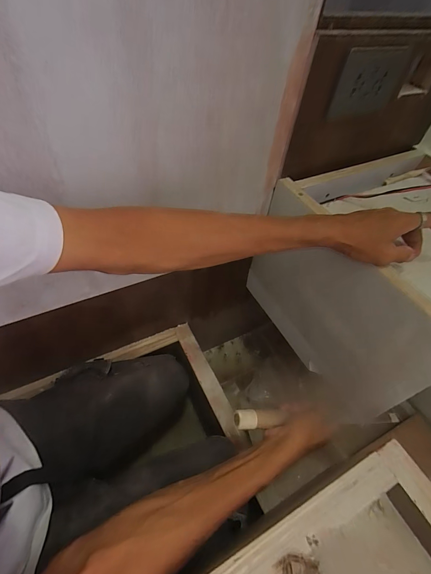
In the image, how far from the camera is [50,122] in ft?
0.886

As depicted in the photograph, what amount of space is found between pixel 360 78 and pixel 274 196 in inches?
7.46

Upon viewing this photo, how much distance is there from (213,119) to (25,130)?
0.197 m

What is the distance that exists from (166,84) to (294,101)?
18.4 centimetres

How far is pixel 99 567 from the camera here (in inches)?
10.75

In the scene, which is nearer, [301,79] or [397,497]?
[397,497]

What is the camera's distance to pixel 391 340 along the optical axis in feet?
1.581

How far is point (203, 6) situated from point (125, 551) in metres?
0.521

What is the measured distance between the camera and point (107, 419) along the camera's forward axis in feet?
1.551

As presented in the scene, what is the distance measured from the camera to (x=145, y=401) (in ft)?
1.692

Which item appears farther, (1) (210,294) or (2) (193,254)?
(1) (210,294)

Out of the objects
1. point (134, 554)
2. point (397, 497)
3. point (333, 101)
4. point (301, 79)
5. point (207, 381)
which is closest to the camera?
point (134, 554)

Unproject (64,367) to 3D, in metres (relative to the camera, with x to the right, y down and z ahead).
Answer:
(-0.302, 0.161, 0.580)

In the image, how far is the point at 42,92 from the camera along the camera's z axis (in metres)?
0.253

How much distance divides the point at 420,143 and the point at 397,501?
641 millimetres

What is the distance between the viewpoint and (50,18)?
0.737 ft

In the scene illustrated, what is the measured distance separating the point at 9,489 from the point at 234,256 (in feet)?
1.295

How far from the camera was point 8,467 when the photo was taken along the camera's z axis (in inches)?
14.63

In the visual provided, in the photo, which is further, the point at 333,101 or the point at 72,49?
the point at 333,101

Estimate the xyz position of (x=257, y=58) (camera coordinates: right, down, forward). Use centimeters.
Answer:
(4.8, -26.1, 33.1)

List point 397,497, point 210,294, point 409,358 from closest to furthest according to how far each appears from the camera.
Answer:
point 397,497
point 409,358
point 210,294

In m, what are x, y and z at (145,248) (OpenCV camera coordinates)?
(-0.071, -0.040, 0.297)

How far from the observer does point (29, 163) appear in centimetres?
28.3
